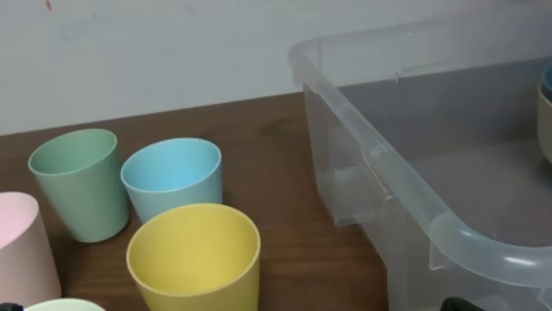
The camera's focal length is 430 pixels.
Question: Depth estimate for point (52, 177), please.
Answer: approx. 12.5 inches

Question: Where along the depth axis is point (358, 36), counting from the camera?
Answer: approx. 14.5 inches

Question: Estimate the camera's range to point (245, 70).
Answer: approx. 22.9 inches

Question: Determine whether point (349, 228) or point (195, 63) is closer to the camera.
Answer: point (349, 228)

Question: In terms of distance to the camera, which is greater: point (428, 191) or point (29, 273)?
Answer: point (29, 273)

